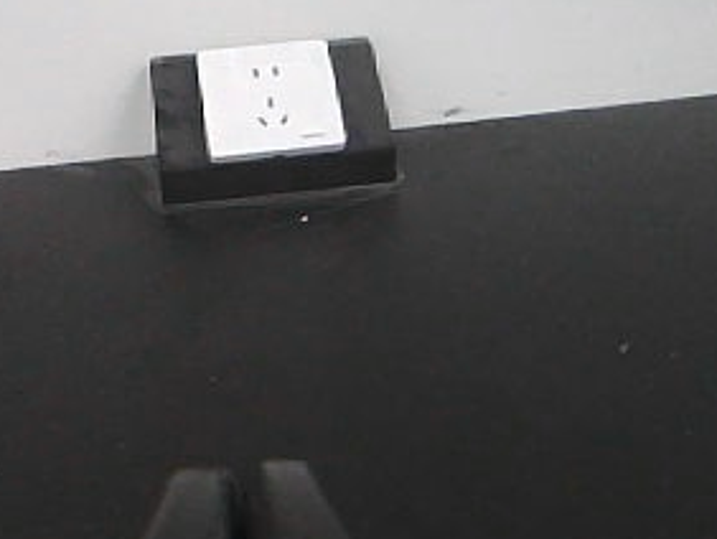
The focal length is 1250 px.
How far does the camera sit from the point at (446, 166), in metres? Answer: 0.797 metres
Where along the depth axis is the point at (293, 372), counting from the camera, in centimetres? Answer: 59.2 centimetres
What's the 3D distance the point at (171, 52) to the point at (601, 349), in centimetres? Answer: 36.1 centimetres
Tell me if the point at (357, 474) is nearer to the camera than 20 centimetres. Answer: no
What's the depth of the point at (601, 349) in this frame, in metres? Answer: 0.602 metres
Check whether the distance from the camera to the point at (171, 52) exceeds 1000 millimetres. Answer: no
